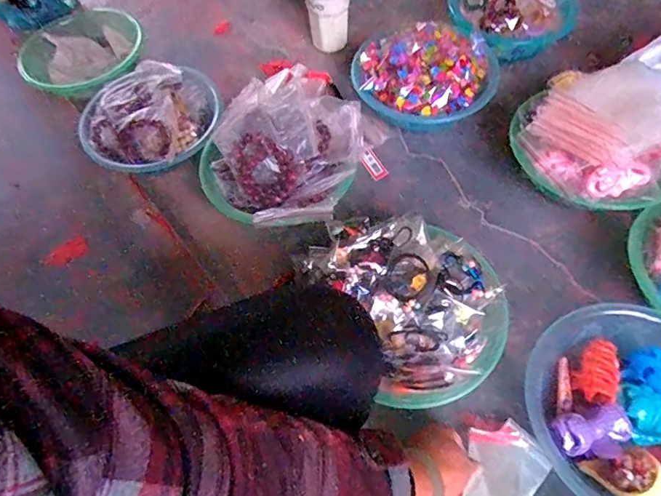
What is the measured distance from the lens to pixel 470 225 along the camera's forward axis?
2.376 ft

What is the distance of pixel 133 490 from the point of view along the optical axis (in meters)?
0.210

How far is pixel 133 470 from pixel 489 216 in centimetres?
63.4

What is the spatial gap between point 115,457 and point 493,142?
2.283 feet

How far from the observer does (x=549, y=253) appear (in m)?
0.675

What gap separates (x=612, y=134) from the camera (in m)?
0.616

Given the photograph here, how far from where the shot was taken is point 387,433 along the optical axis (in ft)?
1.310

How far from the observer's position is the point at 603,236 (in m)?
0.644

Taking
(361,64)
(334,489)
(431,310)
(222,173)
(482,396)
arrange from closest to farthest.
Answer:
(334,489) → (431,310) → (482,396) → (222,173) → (361,64)

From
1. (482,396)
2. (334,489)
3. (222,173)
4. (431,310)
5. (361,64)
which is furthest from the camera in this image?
(361,64)

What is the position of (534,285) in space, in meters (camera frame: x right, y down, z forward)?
(0.286, 0.052, 0.660)

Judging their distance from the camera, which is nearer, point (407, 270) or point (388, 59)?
point (407, 270)

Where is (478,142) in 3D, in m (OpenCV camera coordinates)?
(0.235, -0.167, 0.747)

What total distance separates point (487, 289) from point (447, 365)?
0.350 ft

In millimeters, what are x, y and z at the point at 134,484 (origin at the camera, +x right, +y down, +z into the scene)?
(-90, 108, 210)

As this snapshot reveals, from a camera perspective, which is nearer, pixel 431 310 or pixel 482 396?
pixel 431 310

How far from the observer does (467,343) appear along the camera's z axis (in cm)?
53.4

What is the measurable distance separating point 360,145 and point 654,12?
2.426ft

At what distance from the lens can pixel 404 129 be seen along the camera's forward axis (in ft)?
2.465

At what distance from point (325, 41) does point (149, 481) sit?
2.770ft

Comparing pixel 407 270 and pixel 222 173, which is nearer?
pixel 407 270

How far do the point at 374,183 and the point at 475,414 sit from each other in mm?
369

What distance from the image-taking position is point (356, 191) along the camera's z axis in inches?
29.51
